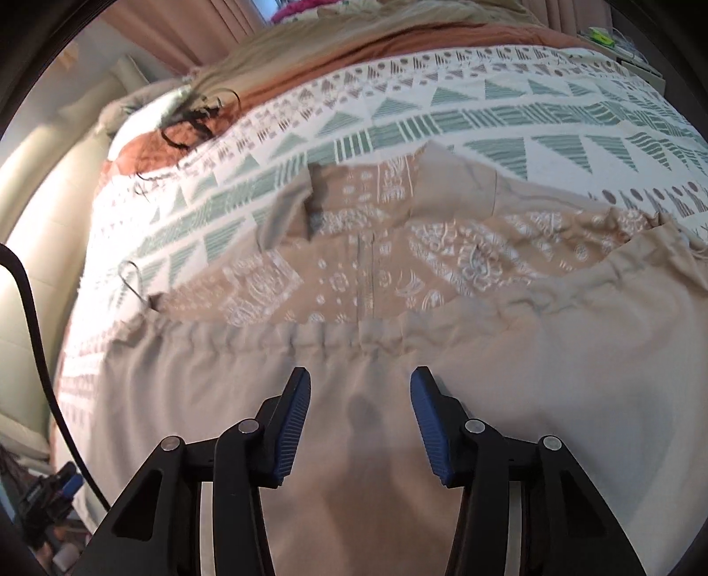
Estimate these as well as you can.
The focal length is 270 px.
in the picture how much farther away the point at <176, 282> is than the point at <510, 231>
118 millimeters.
what's the real distance the point at <365, 500> to the point at <430, 324>
108 millimeters.
Between the point at <430, 324> and the point at <319, 264>, which is nearer the lens?
The point at <430, 324>.
Farther one, the point at <365, 500> or the point at <418, 327>?
The point at <418, 327>.
How much distance separates the camera from the point at <348, 194>?
232 millimeters.
If I drew a straight line from the point at <176, 282> to the point at <348, 194>, how long would it be?
231 millimeters.
